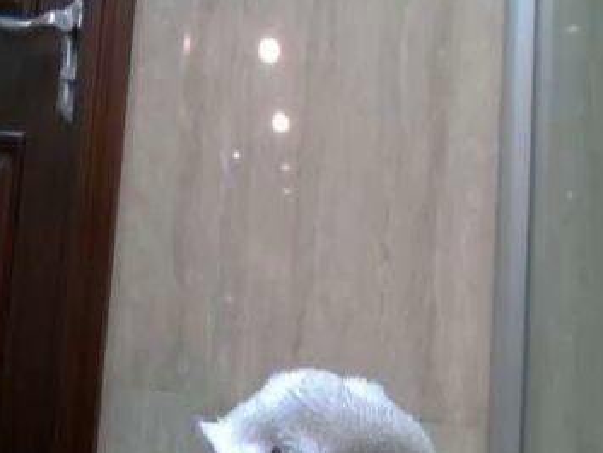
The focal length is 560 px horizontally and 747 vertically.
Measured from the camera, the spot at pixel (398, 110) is 759mm away.
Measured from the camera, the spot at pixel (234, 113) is 754mm away.
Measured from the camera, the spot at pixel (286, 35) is 770mm away.
